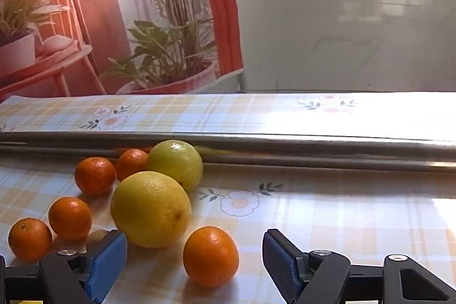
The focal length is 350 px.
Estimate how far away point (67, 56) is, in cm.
90.8
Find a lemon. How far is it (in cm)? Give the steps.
Pixel: (151, 208)
Edge pixels: (123, 180), (178, 238)
Size in pixels = sqrt((178 - 123)^2 + (238 - 180)^2) = 80 px
True size ≈ 5.6 cm
Depth = focal length * true size / size in pixels = 350 * 5.6 / 80 = 24.5 cm
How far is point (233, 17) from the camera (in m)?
1.091
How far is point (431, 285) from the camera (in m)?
0.067
